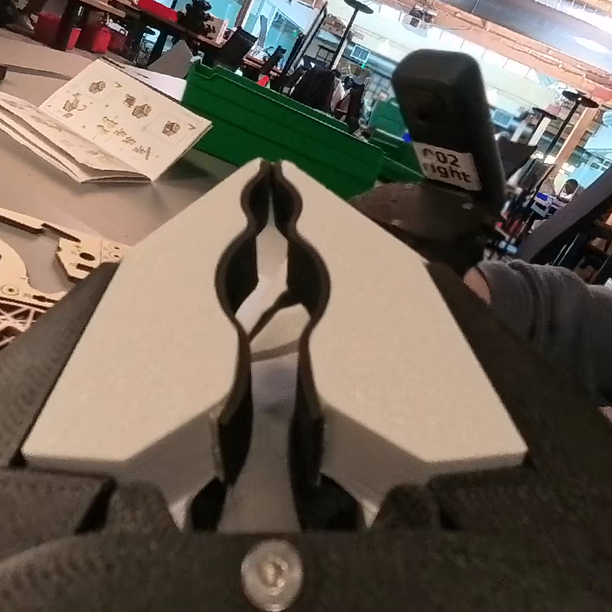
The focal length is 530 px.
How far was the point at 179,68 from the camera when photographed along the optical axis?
4.32 metres

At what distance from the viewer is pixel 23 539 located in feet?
0.20

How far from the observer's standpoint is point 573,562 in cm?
6.2

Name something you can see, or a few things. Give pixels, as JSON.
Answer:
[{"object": "open instruction booklet", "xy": [93, 126]}]

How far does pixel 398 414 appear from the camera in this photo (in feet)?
0.24

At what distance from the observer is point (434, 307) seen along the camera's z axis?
0.292 feet

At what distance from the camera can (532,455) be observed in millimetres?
71
